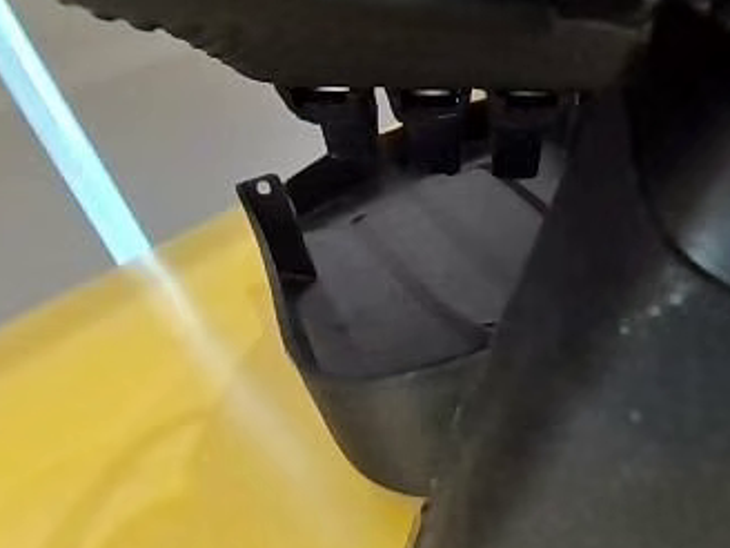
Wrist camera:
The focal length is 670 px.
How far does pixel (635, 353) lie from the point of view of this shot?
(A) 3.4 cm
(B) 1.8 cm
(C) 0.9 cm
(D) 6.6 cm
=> (D) 6.6 cm
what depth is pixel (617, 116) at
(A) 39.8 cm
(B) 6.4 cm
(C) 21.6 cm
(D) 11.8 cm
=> (B) 6.4 cm
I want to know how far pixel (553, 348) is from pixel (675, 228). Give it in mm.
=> 21 mm
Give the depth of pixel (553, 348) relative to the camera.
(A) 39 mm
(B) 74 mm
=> (B) 74 mm
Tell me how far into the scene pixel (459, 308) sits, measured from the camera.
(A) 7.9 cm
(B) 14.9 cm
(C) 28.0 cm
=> (B) 14.9 cm
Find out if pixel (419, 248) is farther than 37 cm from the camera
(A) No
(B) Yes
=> (A) No
